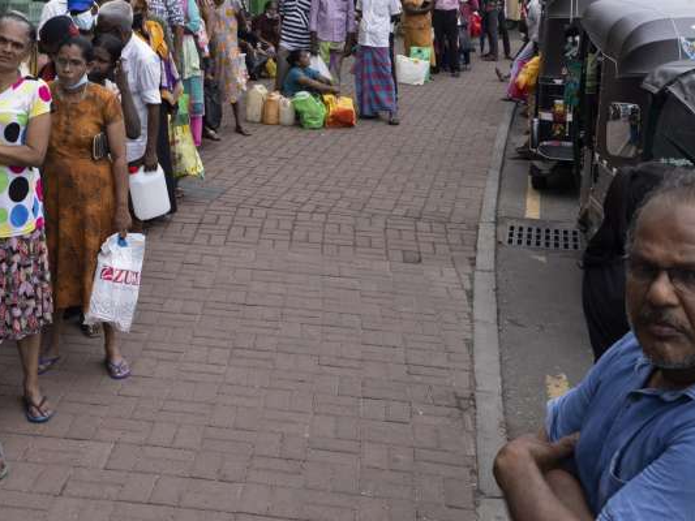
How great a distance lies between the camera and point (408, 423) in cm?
539

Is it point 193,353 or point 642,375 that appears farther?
point 193,353

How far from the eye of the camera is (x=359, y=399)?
5.64m

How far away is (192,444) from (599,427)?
120 inches

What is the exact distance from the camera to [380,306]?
7.08 m

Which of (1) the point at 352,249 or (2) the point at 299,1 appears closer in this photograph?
(1) the point at 352,249

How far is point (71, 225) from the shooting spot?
5.43 m

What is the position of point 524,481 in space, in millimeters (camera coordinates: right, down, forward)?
(356, 444, 2261)

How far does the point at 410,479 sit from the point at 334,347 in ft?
5.32

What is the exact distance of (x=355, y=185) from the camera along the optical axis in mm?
10346

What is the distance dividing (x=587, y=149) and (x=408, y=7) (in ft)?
32.5

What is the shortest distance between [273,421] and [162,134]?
3280 millimetres

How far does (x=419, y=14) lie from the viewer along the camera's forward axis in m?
18.1

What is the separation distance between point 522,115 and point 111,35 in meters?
10.6

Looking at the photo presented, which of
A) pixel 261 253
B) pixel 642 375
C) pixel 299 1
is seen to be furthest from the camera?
pixel 299 1

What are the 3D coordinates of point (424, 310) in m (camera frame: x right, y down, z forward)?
(0.48, 0.32, 7.08)

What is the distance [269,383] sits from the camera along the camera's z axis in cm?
576

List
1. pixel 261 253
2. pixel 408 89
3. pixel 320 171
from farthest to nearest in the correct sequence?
pixel 408 89 > pixel 320 171 > pixel 261 253

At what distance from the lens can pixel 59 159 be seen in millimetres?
5357

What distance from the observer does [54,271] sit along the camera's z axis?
5.52 meters

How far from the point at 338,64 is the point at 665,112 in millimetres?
9431

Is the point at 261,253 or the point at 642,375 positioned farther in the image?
the point at 261,253

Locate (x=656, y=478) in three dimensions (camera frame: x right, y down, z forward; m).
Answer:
(0.53, 0.37, 1.93)
